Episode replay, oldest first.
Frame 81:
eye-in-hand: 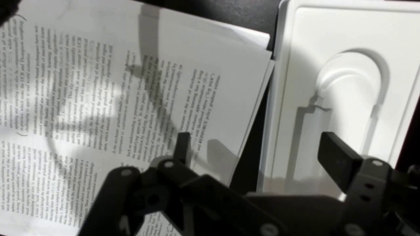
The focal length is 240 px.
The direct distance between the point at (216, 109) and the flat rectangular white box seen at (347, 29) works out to 3.9 inches.
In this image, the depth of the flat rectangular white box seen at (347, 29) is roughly 6.0 inches.
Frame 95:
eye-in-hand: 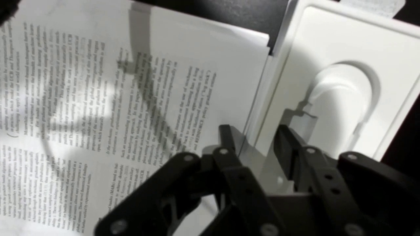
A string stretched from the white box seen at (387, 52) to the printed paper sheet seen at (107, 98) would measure 7.4 inches.
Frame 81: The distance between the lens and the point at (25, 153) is 7.7 inches.
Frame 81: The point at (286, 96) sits 6.7 inches from the camera.
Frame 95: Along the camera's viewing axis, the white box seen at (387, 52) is 6.0 inches out.
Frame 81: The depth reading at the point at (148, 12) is 6.2 inches.
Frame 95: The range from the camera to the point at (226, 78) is 6.5 inches.
